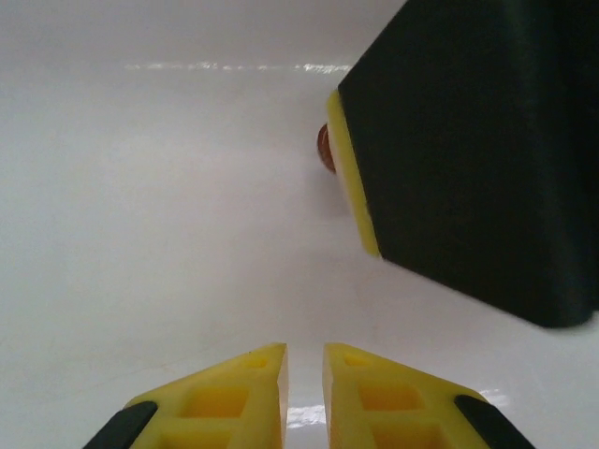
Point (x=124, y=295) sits 146 mm from the camera.
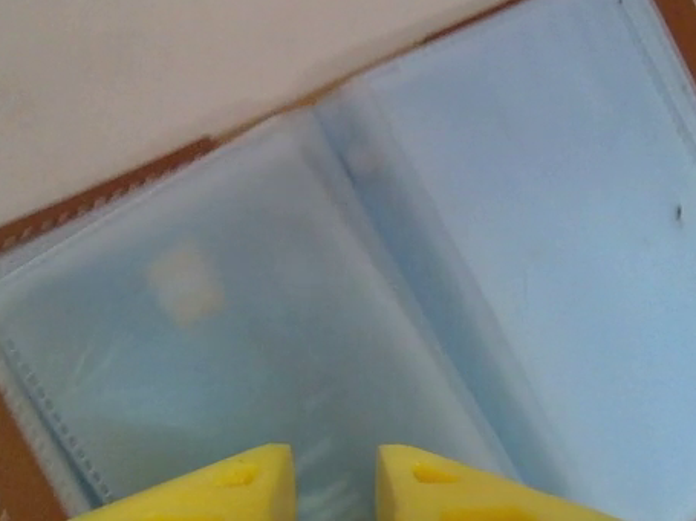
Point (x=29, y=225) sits 98 mm from the camera.
